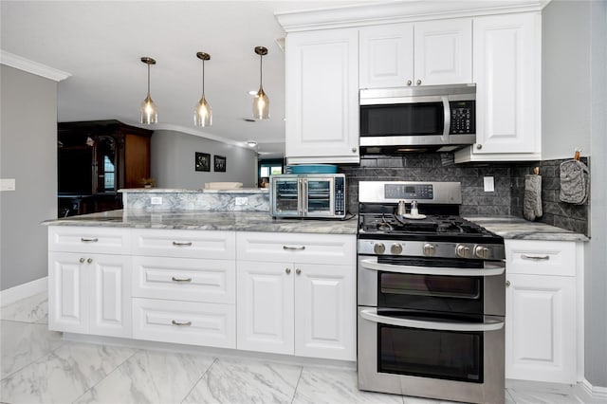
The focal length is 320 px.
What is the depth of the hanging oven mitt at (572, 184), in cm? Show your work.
Edges: (573, 159), (573, 204)
Physical size ≈ 23.7 cm
Size in pixels = 204 - 159 = 45 px
Distance from the camera = focal length * physical size / size in pixels = 320 * 23.7 / 45 = 168.5 cm
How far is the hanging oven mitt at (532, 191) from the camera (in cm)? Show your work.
Edges: (534, 168), (535, 220)
Physical size ≈ 32.7 cm
Size in pixels = sqrt((535 - 534)^2 + (220 - 168)^2) = 52 px
Distance from the camera = focal length * physical size / size in pixels = 320 * 32.7 / 52 = 201.2 cm
